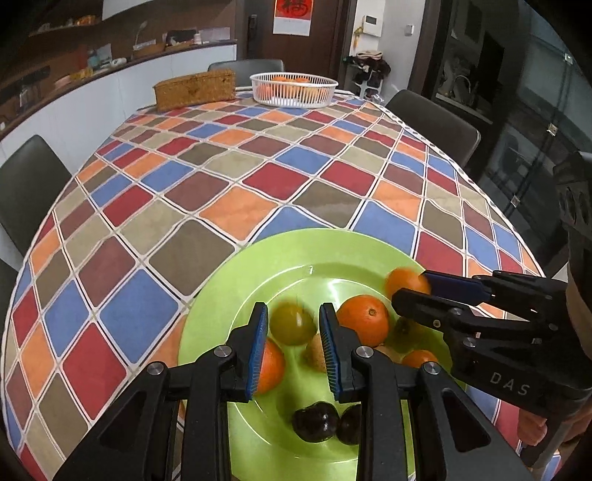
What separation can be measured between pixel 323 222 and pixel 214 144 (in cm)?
25.5

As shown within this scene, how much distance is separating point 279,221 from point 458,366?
20.5 centimetres

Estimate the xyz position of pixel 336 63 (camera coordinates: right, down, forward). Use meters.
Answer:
(0.400, -1.749, 1.554)

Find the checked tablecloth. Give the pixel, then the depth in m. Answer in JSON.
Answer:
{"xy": [259, 178], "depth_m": 0.288}

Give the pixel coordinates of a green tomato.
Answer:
(292, 324)

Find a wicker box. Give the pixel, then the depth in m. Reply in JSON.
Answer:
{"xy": [194, 91], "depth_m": 0.505}

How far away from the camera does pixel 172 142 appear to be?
36.1 cm

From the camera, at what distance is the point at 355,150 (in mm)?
370

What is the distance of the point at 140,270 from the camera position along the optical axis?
0.185m

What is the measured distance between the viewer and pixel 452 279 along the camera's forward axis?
13.2 centimetres

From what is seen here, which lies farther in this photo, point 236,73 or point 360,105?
point 236,73

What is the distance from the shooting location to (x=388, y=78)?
1.405 m

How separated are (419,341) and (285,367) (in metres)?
0.108

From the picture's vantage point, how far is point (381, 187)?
0.302 metres

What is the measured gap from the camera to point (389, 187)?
30.4cm

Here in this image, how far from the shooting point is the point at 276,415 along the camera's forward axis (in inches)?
4.75

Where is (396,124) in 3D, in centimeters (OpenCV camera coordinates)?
(30.2, -37.3, 54.4)

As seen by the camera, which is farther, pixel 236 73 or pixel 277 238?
pixel 236 73

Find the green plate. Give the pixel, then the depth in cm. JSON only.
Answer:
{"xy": [315, 252], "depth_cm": 19.5}

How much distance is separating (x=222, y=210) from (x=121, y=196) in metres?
0.174

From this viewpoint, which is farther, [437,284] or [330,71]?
[330,71]
